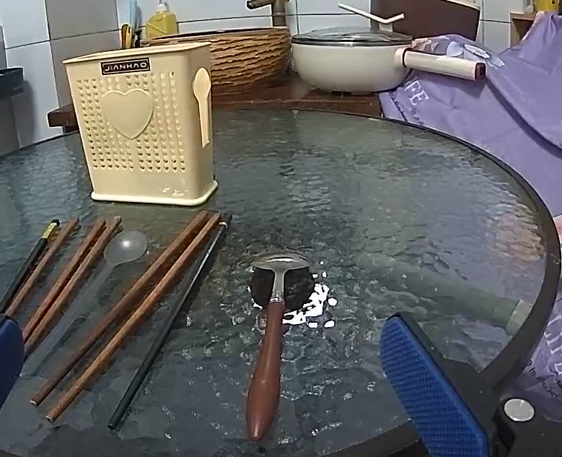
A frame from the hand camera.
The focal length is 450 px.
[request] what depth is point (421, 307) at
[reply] Approximately 11in.
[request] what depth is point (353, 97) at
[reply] Approximately 36in.
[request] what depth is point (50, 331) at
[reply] Approximately 10in.
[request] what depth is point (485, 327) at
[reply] Approximately 10in.
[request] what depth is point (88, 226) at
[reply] Approximately 16in.
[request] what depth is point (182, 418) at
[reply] Approximately 8in.
